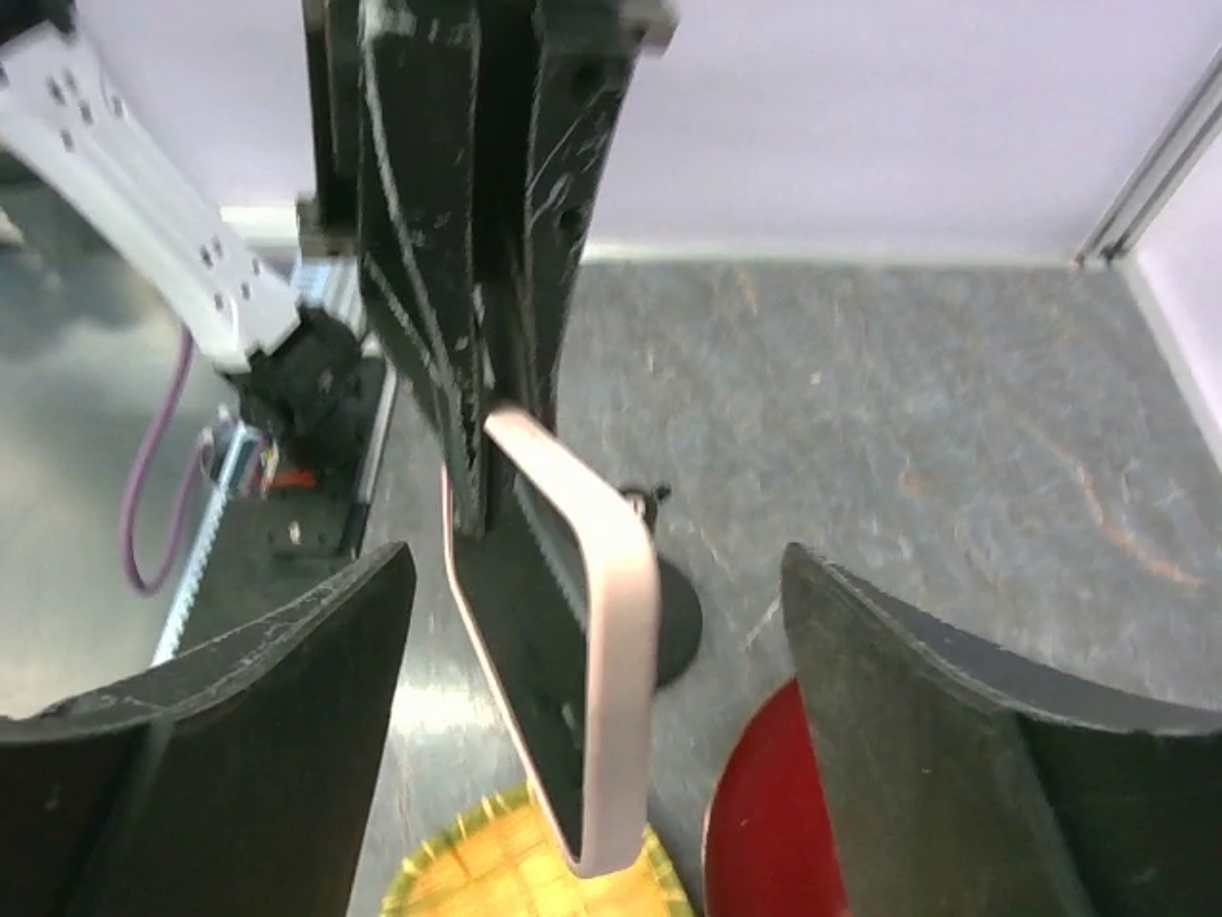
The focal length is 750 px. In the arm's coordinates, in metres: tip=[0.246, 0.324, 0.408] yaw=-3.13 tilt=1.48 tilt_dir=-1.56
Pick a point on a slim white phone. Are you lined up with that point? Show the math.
Slim white phone: pixel (587, 774)
Spot straight below the gripper: (598, 564)
Gap right in the image: about -0.001 m
Gap up in the image: about -0.040 m
Image right, in the arm's axes = (cos(yaw), sin(yaw)) = (cos(-3.13), sin(-3.13)) = (-1.000, -0.012)
Image up, in the arm's axes = (-sin(yaw), cos(yaw)) = (0.012, -1.000)
Move = gap right * image right + gap up * image up = -0.001 * (-1.000, -0.012) + (-0.040) * (0.012, -1.000) = (0.001, 0.040) m
New position = tip + move = (0.246, 0.324) + (0.001, 0.040) = (0.247, 0.364) m
Distance to move = sqrt(0.001^2 + 0.040^2) = 0.040 m
Lined up (within 0.02 m)? 0.040 >= 0.02, so no
